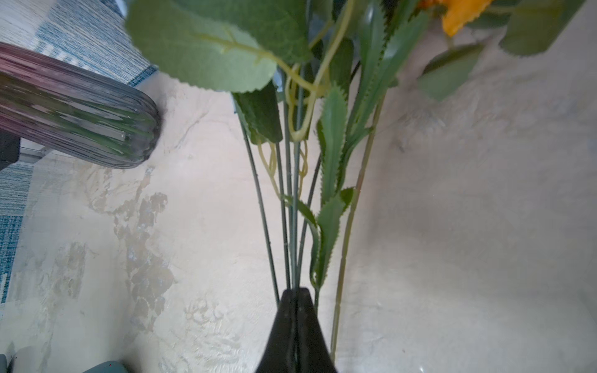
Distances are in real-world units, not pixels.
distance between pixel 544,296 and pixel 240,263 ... 7 inches
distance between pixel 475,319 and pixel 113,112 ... 14 inches
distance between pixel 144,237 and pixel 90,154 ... 4 inches
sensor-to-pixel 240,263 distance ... 7 inches
